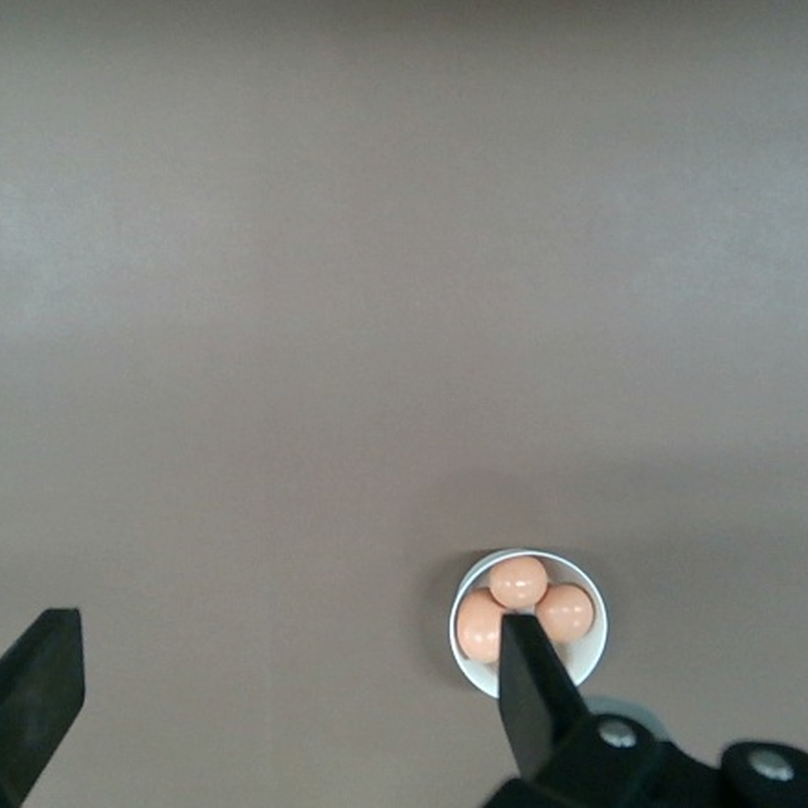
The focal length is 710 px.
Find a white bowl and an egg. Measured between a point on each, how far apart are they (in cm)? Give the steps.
White bowl: pixel (583, 652), depth ≈ 53.7 cm
Egg: pixel (516, 579), depth ≈ 52.5 cm
Gap across the image ≈ 8.0 cm
Depth gap = 53.7 − 52.5 = 1.2 cm
Distance = √(gap across the image² + depth gap²) = √(8.0² + 1.2²) = 8.1 cm
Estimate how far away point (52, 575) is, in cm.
57.9
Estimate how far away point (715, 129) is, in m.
0.55
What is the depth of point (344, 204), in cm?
55.5
